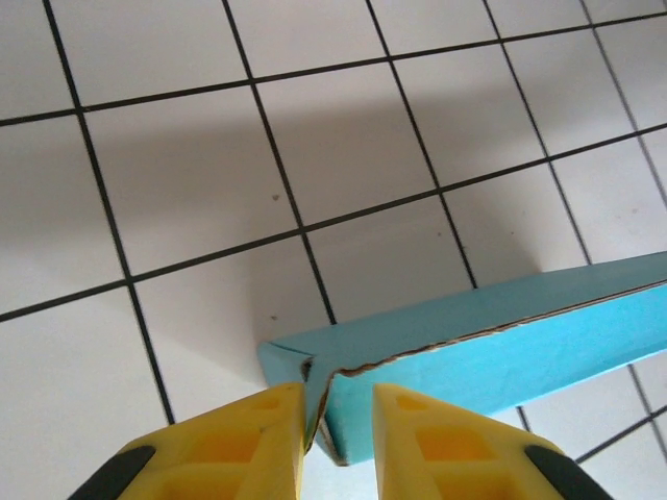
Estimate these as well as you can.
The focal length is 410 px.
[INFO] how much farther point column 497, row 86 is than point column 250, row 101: 5.4 cm
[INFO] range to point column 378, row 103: 27.9 cm
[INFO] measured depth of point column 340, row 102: 27.2 cm
